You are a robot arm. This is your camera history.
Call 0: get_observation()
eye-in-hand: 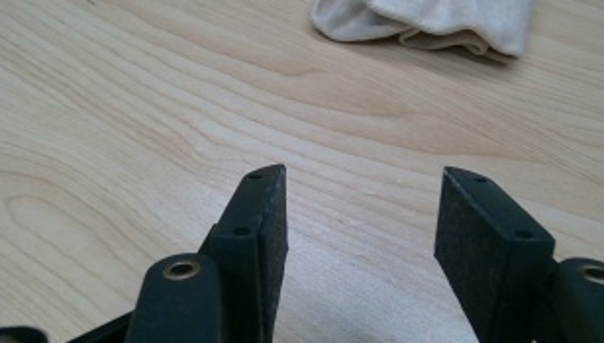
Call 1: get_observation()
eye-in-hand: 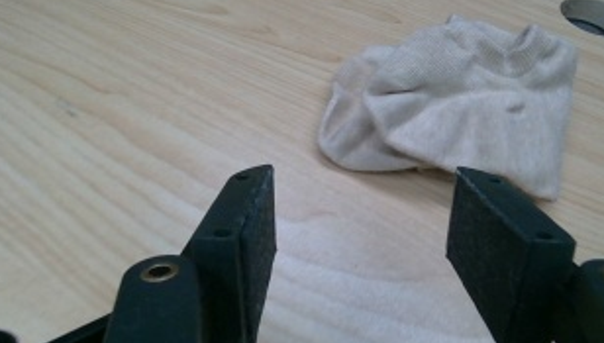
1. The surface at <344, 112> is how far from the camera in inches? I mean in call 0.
The surface at <344, 112> sits 7.5 inches from the camera.
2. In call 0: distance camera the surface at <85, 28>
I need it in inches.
The surface at <85, 28> is at a depth of 9.1 inches.
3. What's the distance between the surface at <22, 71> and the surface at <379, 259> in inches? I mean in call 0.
The distance separating the surface at <22, 71> and the surface at <379, 259> is roughly 7.3 inches.
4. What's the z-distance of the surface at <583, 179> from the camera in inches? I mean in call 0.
As far as I can tell, the surface at <583, 179> is 6.6 inches from the camera.
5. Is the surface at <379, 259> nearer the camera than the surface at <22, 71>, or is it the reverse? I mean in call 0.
In the depth comparison of the surface at <379, 259> and the surface at <22, 71>, the closer one is the surface at <379, 259>.
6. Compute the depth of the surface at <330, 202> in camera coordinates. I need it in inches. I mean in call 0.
The surface at <330, 202> appears at a camera distance of 6.3 inches.
